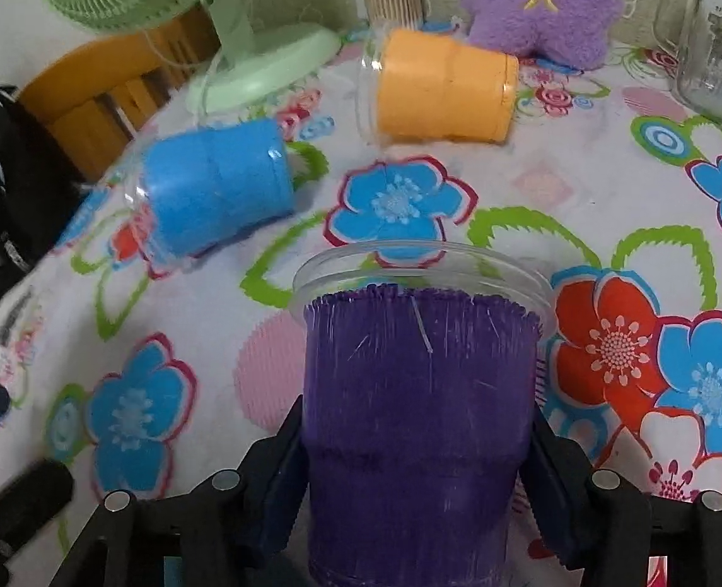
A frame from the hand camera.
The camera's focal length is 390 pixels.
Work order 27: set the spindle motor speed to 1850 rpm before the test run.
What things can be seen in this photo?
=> There are purple, blue and orange cups on a patterned tablecloth, along with a pale green fan, a purple plush toy, a glass mug, part of a wooden chair and black gripper fingers.
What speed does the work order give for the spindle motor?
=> The work order gives a spindle motor speed of 1850 rpm.
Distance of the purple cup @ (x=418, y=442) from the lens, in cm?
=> 7.4cm
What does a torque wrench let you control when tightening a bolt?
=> How much twisting force is applied
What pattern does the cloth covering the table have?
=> It has large blue and red flowers with green leaf outlines and pink dots on a white background.
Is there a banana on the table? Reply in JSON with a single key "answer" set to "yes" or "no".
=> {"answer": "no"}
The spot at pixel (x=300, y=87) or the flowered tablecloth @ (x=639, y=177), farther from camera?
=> the spot at pixel (x=300, y=87)
